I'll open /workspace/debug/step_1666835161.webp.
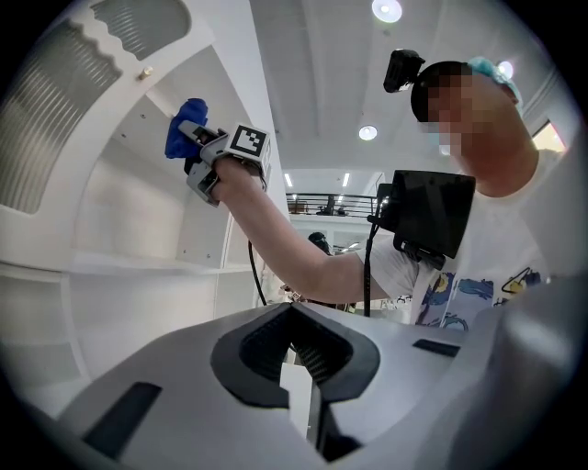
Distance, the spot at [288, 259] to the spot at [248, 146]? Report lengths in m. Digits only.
0.216

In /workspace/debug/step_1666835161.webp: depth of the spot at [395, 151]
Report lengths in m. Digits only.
3.861

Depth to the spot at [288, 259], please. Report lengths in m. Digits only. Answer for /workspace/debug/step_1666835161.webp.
0.262

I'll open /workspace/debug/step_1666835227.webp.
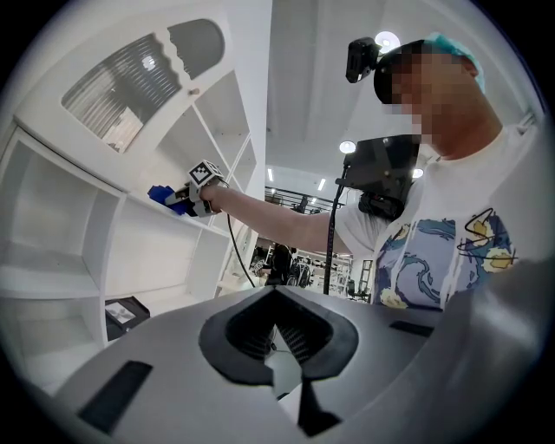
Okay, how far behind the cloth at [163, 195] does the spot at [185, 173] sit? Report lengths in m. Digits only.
0.280

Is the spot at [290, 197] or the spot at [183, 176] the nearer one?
spot at [183, 176]

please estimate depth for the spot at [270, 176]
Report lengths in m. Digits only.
5.993

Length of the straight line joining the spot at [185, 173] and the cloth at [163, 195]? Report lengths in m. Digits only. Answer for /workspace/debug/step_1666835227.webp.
0.368

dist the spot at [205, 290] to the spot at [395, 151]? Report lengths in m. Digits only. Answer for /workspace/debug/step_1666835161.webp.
6.220

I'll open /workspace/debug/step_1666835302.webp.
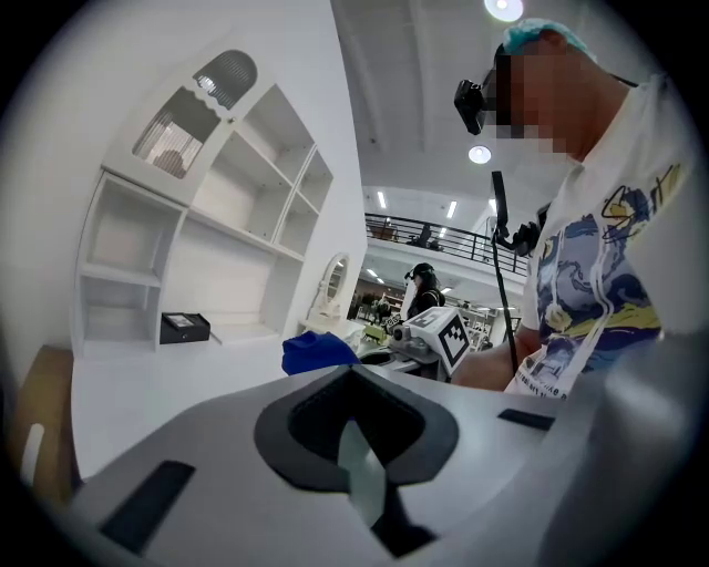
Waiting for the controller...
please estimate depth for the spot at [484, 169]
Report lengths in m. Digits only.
3.442

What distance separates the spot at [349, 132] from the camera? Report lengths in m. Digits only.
1.496

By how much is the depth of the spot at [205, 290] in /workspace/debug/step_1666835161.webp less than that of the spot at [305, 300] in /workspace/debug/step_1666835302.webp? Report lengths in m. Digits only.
0.946

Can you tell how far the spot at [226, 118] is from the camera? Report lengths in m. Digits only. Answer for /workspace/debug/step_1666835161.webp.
0.482

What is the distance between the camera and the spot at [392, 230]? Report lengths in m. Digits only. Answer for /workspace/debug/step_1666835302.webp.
5.409

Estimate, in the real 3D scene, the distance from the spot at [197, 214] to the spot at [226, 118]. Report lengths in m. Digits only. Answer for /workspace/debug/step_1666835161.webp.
0.451

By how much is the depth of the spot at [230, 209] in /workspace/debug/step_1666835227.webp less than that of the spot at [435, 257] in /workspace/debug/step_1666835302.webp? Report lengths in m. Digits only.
4.307

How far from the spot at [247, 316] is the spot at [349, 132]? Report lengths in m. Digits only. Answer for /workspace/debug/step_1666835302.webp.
2.084

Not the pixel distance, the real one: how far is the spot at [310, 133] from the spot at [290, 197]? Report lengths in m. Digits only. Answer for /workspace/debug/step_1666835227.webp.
2.851

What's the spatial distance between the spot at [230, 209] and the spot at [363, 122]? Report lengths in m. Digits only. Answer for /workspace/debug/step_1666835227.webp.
5.709

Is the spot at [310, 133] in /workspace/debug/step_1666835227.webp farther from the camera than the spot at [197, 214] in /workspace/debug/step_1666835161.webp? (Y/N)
Y

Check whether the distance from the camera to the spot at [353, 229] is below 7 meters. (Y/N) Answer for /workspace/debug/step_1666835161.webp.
Y

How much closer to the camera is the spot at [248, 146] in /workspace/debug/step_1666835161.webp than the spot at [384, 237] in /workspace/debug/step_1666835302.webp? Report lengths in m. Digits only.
5.179

